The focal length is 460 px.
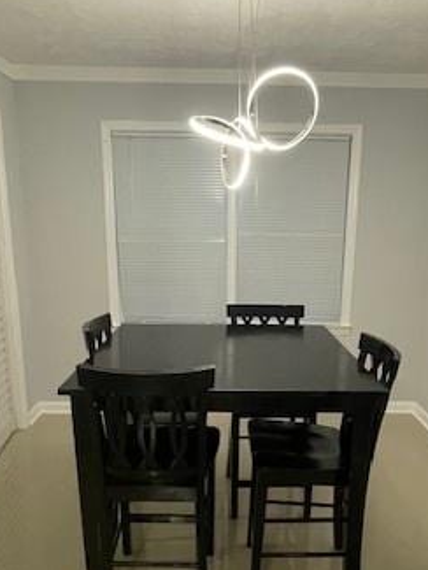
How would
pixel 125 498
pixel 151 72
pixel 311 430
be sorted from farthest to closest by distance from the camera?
pixel 151 72 → pixel 311 430 → pixel 125 498

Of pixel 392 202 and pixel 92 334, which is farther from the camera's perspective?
pixel 392 202

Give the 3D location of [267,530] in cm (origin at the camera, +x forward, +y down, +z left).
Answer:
(215, 124, -27)

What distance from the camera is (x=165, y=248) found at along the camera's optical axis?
137 inches

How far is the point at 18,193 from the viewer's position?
3.30 m

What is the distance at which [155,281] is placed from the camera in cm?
351

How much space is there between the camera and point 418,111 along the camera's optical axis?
3.33 m

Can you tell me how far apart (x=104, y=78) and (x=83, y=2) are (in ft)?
3.18

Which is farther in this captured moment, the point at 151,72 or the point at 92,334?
the point at 151,72

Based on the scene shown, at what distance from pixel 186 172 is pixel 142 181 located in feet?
1.05

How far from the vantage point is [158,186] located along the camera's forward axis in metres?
3.43

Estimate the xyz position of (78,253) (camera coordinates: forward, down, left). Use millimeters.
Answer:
(3455, -195, 986)

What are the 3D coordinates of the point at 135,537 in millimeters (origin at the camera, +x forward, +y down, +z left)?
(2098, 1235, 375)

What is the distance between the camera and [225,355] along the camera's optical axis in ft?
6.65

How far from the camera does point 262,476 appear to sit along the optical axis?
1.62m

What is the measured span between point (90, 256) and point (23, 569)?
2.12 meters

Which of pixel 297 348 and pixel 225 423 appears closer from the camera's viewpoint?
pixel 297 348

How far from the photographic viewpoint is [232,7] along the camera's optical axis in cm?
236

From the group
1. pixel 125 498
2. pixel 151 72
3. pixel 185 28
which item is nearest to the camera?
pixel 125 498

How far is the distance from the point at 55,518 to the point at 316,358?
5.08 ft

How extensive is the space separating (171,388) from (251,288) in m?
2.16

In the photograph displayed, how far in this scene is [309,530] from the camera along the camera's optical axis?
212 centimetres

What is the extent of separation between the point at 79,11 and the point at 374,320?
2.67m
